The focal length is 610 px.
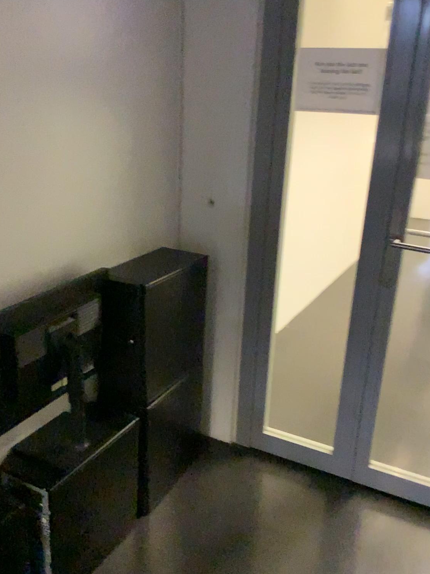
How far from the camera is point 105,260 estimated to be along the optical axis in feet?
7.02

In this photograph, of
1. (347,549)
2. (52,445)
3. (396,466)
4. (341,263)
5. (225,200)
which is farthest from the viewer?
(341,263)

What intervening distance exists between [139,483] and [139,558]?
0.25 meters

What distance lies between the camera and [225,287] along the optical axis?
254 cm

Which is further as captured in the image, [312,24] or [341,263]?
[341,263]

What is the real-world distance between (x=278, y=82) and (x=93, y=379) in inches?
49.0

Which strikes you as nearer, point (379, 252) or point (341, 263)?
point (379, 252)

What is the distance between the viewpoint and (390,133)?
2099mm

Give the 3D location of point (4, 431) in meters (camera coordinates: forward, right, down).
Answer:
(1.79, -0.62, 0.43)

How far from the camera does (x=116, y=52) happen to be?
78.1 inches

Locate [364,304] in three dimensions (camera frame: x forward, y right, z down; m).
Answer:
(2.32, 0.56, 0.06)

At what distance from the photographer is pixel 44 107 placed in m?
1.73

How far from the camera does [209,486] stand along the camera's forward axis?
8.16 ft

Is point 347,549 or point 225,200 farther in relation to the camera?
point 225,200

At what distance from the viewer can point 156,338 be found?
7.46 feet

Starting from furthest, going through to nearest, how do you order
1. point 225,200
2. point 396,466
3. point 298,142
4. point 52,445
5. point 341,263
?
point 341,263, point 298,142, point 396,466, point 225,200, point 52,445

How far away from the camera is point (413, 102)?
2050 mm

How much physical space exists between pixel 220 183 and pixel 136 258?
1.46 feet

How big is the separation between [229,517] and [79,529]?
0.63 m

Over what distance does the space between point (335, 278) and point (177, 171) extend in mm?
2712

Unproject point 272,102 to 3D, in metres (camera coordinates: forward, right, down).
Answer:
(2.27, 0.21, -0.67)

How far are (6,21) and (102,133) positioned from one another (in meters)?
0.50

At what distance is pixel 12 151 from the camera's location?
1.65m
